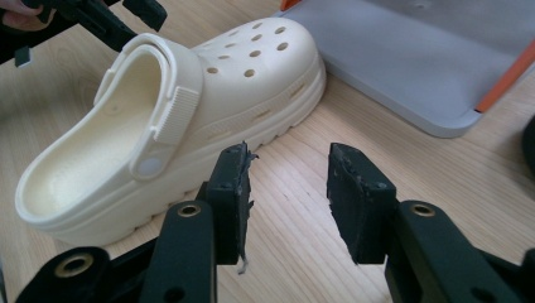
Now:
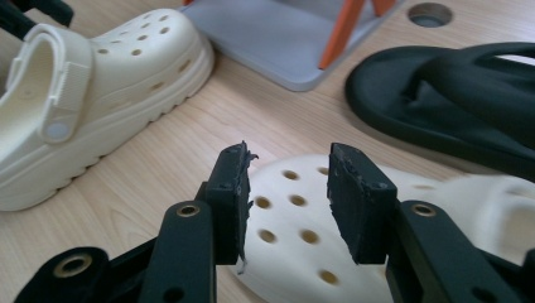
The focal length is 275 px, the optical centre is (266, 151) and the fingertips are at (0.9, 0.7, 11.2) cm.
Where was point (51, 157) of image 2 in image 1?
[136, 194]
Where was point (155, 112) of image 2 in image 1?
[254, 144]
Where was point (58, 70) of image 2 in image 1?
[164, 95]
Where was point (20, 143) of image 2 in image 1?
[108, 178]
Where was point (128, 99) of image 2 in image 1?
[229, 128]
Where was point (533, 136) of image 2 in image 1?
out of view
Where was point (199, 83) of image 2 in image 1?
[307, 111]
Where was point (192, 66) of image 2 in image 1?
[304, 91]
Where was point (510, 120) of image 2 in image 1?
out of view
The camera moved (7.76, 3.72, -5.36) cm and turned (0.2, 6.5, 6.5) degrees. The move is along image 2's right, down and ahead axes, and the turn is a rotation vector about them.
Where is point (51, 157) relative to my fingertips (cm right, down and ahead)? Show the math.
In image 1: (136, 194)
Lens distortion: small
Without the rotation = (136, 194) rotated by (-0.2, -6.5, -6.5) degrees = (102, 215)
Disparity in y = 215 - 157 = 58 px
Pixels from centre = 215 - 151 = 64 px
Depth = (focal length * move down - pixels from centre * move ahead) / disparity = (275 * 3.72 - 64 * (-5.36)) / 58 = (1023 - (-343.04)) / 58 = 1366.04 / 58 = 23.6 cm
Right of the camera ≈ -18.8 cm
Down from the camera ≈ 0.5 cm
Offset = (right, down, depth) - fingertips = (-18.8, 0.5, 23.6) - (0.9, 0.7, 11.2) = (-19.7, -0.2, 12.4) cm
Between the fingers? no
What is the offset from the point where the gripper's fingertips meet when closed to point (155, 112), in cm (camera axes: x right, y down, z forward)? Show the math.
In image 1: (254, 144)
Lens distortion: small
Without the rotation = (254, 144) rotated by (-0.2, -6.5, -6.5) degrees = (222, 148)
Disparity in x = 222 - 155 = 67 px
Pixels from centre = 222 - 266 = -44 px
Depth = (focal length * move right - pixels from centre * move ahead) / disparity = (275 * 7.76 - (-44) * (-5.36)) / 67 = (2134 - 235.84) / 67 = 1898.16 / 67 = 28.3 cm
Right of the camera = (x - centre x) * depth / focal length = (155 - 266) * 28.3 / 275 = -11.4 cm
Down from the camera = (y - centre y) * depth / focal length = (112 - 151) * 28.3 / 275 = -4.0 cm
Offset = (right, down, depth) - fingertips = (-11.4, -4.0, 28.3) - (0.9, 0.7, 11.2) = (-12.3, -4.7, 17.1) cm
Between the fingers? no
